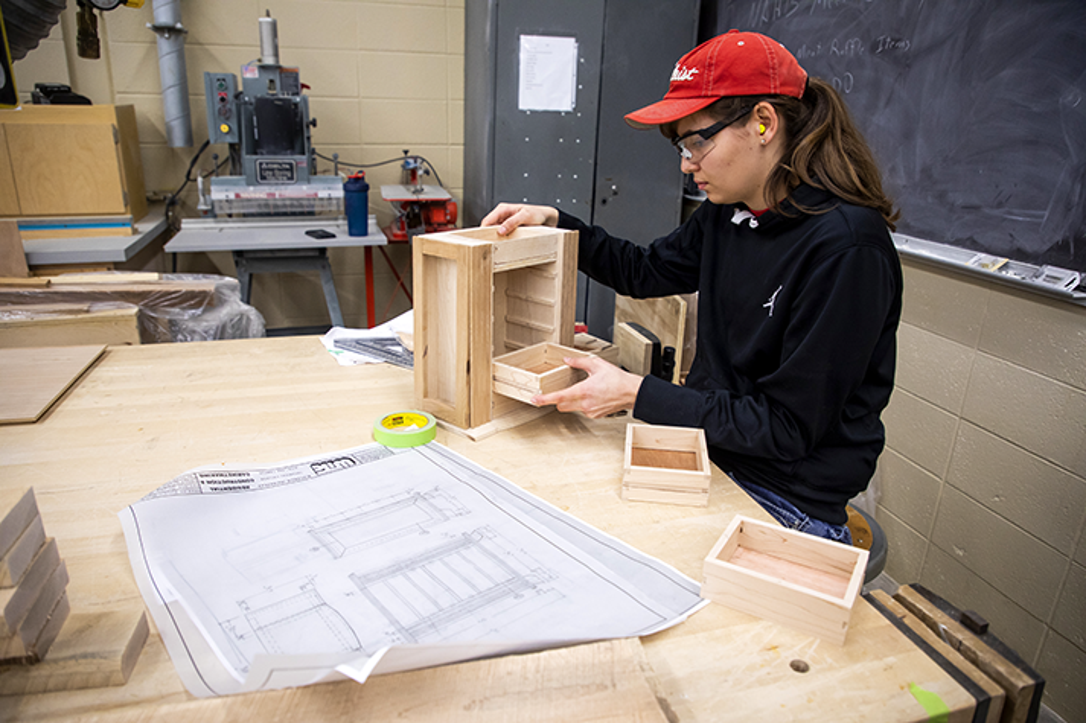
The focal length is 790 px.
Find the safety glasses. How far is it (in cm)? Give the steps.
Position in the image: (704, 137)
Opposite edges: (680, 154), (753, 105)
Apparent span = √((753 - 680)² + (154 - 105)²) = 88 px
Real span ≈ 13.5 cm
Depth = focal length · real span / apparent span = 790 · 13.5 / 88 = 121.2 cm
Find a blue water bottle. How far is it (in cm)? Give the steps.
Position in the image: (357, 204)
Opposite edges: (355, 174), (358, 235)
Apparent span = √((358 - 355)² + (235 - 174)²) = 61 px
Real span ≈ 20.6 cm
Depth = focal length · real span / apparent span = 790 · 20.6 / 61 = 266.8 cm
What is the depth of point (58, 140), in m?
2.469
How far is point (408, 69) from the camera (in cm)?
327.0
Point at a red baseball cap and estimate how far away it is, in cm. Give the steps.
Position in the image: (725, 76)
Opposite edges: (626, 116), (792, 55)
Apparent span = √((792 - 626)² + (116 - 55)²) = 177 px
Real span ≈ 25.8 cm
Depth = focal length · real span / apparent span = 790 · 25.8 / 177 = 115.2 cm
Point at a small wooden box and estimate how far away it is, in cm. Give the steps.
Position in the image: (785, 577)
Opposite edges: (705, 557), (855, 597)
Apparent span = √((855 - 705)² + (597 - 557)²) = 155 px
Real span ≈ 17.7 cm
Depth = focal length · real span / apparent span = 790 · 17.7 / 155 = 90.2 cm
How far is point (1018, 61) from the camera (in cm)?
157.5
